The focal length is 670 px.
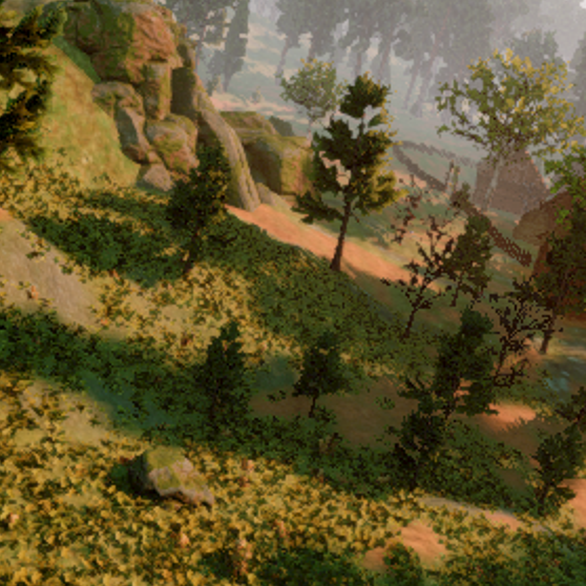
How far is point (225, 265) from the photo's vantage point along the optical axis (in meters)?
34.1

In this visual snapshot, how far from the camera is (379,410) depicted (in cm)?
3034

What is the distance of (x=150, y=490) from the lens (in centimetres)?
1772

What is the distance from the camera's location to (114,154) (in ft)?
129

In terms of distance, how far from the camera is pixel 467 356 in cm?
2667

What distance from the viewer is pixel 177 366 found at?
86.7 ft

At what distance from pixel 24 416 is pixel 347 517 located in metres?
9.81

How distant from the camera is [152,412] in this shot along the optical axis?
76.2 ft

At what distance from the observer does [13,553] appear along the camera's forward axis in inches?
569

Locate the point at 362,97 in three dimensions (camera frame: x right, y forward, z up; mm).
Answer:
(3767, 35891, 10846)

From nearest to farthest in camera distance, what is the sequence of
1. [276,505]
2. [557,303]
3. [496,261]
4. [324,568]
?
[324,568] < [276,505] < [557,303] < [496,261]

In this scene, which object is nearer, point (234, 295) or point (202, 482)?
point (202, 482)

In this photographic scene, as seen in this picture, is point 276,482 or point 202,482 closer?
point 202,482

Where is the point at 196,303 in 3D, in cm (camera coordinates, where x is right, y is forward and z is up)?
(-431, 3000, -30)

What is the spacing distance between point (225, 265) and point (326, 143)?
942 centimetres

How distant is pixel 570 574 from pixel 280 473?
9.88 metres

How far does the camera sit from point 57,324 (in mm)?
24138

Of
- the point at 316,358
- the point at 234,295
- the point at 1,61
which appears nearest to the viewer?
the point at 1,61

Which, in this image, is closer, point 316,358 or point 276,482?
point 276,482

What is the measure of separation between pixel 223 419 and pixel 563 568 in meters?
12.3

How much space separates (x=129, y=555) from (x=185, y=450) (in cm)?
572

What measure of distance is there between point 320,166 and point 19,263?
61.7 ft

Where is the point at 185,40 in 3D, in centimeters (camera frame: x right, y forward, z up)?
(-1009, 6079, 2382)
